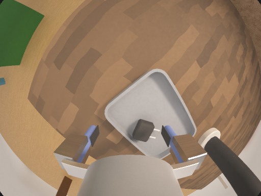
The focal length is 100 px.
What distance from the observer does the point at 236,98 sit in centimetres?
19.5

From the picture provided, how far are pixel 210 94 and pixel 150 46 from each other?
0.595ft

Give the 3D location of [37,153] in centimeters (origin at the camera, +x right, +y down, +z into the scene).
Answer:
(-202.3, 118.5, 123.4)

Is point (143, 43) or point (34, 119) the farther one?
point (34, 119)

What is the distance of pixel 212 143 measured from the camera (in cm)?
18.5

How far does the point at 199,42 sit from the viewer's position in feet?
0.507

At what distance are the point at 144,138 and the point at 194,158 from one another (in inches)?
4.70

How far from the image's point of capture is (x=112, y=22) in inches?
5.64

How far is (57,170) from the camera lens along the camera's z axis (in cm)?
136.3

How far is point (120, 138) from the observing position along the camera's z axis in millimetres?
203

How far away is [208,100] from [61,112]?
1.124 ft

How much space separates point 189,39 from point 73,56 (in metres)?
0.233

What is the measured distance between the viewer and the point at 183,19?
14.1 centimetres

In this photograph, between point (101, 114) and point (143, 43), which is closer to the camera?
point (143, 43)

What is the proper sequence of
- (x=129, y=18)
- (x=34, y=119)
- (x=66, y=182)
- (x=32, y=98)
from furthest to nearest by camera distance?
(x=66, y=182)
(x=34, y=119)
(x=32, y=98)
(x=129, y=18)

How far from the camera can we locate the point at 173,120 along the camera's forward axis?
0.637 feet

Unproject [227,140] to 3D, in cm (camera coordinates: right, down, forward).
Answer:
(39.7, 17.2, 24.2)
